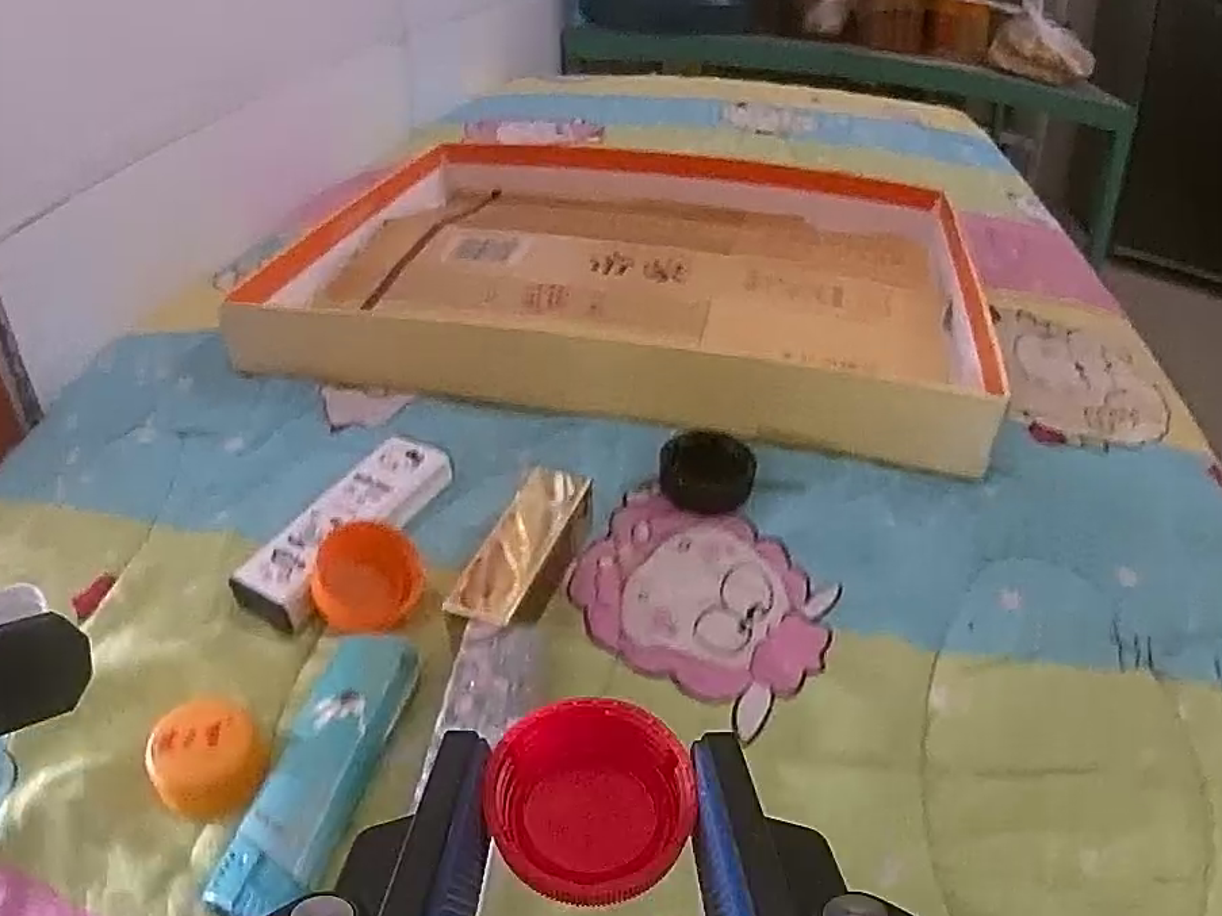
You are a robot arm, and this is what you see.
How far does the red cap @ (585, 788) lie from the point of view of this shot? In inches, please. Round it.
5in, roughly.
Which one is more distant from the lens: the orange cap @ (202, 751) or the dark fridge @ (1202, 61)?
the dark fridge
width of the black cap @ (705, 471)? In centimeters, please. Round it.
3cm
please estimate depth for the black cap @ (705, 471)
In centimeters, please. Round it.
26cm, roughly.
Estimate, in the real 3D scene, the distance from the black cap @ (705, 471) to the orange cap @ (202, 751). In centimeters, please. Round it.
I get 17cm.
